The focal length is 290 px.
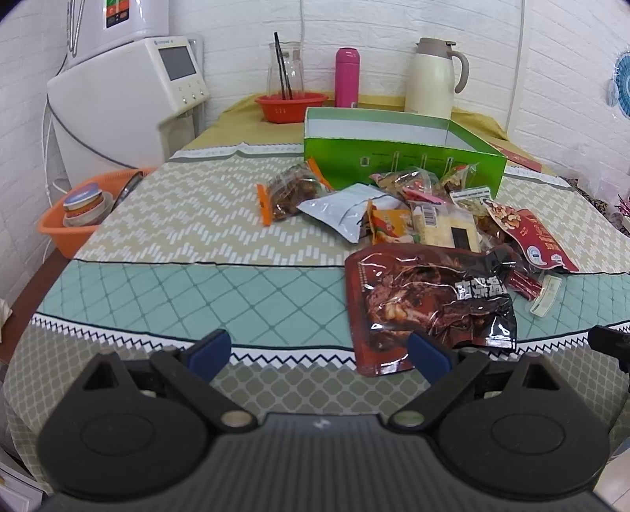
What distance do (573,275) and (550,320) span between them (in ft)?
0.347

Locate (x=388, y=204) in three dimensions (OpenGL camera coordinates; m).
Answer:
(0.066, 0.059, -0.294)

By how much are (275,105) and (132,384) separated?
68.4 centimetres

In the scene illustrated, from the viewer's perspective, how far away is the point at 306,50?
663mm

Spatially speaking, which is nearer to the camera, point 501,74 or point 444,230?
point 444,230

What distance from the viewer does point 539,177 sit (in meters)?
0.494

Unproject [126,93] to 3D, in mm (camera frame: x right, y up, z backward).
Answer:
(-481, 407, -500)

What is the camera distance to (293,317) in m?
0.213

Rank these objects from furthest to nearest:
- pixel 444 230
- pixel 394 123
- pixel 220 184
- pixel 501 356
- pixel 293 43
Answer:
pixel 293 43 > pixel 394 123 > pixel 220 184 > pixel 444 230 > pixel 501 356

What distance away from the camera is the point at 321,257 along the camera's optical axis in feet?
0.870

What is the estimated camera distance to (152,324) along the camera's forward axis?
198 millimetres

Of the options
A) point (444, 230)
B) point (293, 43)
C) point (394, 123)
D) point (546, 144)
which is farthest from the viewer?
point (546, 144)

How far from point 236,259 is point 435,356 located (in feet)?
0.661

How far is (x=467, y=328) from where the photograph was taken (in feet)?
0.612

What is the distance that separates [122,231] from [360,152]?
0.306 m

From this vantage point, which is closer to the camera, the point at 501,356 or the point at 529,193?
the point at 501,356

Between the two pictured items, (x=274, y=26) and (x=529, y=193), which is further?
(x=274, y=26)

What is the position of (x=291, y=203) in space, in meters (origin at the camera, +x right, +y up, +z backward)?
(-0.035, 0.061, -0.304)

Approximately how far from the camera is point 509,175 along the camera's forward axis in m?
0.472

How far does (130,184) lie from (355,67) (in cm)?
60.3

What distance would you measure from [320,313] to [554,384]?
0.560 feet

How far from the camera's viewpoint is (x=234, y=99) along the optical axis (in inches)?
29.55

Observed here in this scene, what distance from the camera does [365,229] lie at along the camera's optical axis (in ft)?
0.936
